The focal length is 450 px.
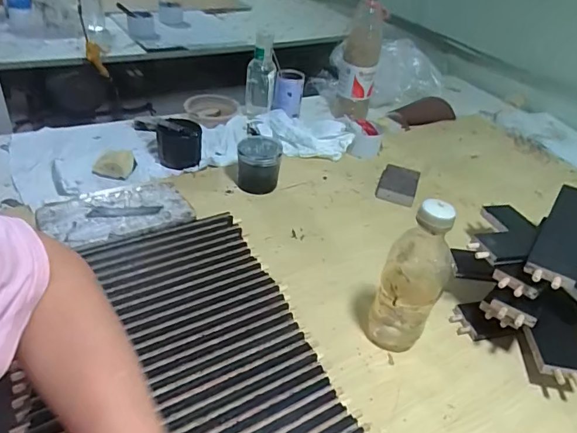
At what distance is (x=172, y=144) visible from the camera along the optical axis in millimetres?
871

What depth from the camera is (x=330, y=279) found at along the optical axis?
686 millimetres

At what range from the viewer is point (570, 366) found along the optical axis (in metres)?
0.567

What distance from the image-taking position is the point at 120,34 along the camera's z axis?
4.378 feet

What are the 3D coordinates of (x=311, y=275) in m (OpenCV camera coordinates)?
(0.035, 0.090, 0.697)

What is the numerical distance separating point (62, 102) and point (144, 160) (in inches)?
20.75

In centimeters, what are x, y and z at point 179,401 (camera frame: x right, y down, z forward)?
(-10.8, 18.3, 44.9)

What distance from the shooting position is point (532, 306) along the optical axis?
564mm

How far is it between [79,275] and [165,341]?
0.525 feet

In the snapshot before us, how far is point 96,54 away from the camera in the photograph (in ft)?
3.903

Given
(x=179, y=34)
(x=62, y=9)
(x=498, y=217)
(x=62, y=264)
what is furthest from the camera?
(x=179, y=34)

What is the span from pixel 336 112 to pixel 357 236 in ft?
1.639

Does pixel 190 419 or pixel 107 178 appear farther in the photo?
pixel 107 178

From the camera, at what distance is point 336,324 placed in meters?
0.625

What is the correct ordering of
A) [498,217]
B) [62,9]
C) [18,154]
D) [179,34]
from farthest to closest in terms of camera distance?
[179,34] → [62,9] → [18,154] → [498,217]

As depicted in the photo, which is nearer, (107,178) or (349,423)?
(349,423)

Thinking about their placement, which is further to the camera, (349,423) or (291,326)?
(291,326)

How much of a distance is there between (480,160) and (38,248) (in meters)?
0.994

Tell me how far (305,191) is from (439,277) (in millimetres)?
383

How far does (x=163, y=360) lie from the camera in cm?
48.7

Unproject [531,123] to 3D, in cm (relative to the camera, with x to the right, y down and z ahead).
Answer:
(65.3, -24.9, 121.9)

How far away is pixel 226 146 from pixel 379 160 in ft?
1.105

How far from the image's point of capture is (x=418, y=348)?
23.85 inches
